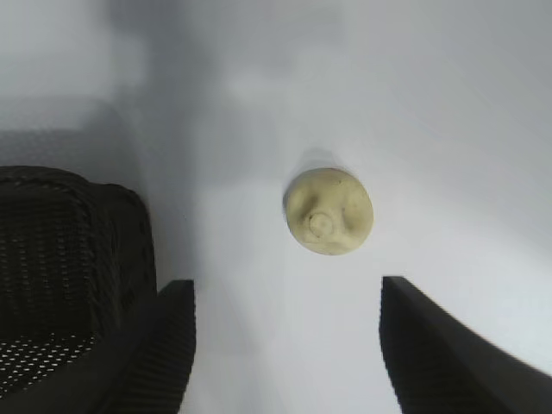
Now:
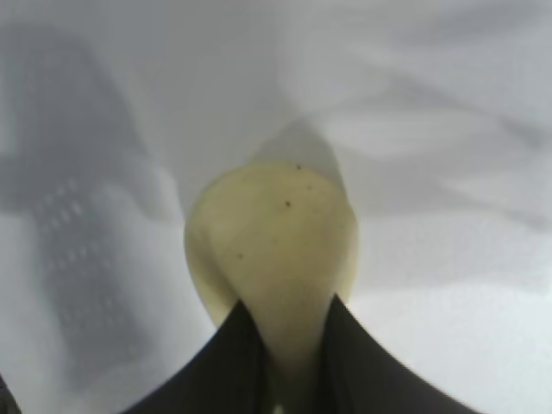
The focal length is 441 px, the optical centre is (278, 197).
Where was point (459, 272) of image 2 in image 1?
[401, 228]
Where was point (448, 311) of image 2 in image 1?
[396, 246]
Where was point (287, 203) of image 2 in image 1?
[341, 181]
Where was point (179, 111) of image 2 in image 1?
[298, 147]
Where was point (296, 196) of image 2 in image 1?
[344, 180]
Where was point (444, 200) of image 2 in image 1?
[397, 195]
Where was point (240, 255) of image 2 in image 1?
[323, 194]
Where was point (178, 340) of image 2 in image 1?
[267, 257]
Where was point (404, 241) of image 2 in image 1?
[380, 212]
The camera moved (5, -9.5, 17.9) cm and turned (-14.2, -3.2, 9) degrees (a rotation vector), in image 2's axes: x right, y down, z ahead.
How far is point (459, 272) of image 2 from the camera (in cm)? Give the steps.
In image 1: (401, 228)
Lens distortion: small
With the camera's turn undone = (401, 228) rotated by (14.2, 3.2, -9) degrees = (425, 95)
Shift in y = 95 - 272 = -177 px
Pixels from centre = 95 - 197 = -102 px
Depth = (focal length * move down - pixels from centre * move ahead) / shift = (441 * (-9.5) - (-102) * 17.9) / (-177) = (-4189.5 - (-1825.8)) / (-177) = -2363.7 / (-177) = 13.4 cm
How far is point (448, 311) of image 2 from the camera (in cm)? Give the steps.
In image 1: (396, 246)
Lens distortion: small
With the camera's turn undone = (396, 246) rotated by (14.2, 3.2, -9) degrees = (422, 115)
Shift in y = 115 - 311 = -196 px
Pixels from centre = 115 - 197 = -82 px
Depth = (focal length * move down - pixels from centre * move ahead) / shift = (441 * (-9.5) - (-82) * 17.9) / (-196) = (-4189.5 - (-1467.8)) / (-196) = -2721.7 / (-196) = 13.9 cm
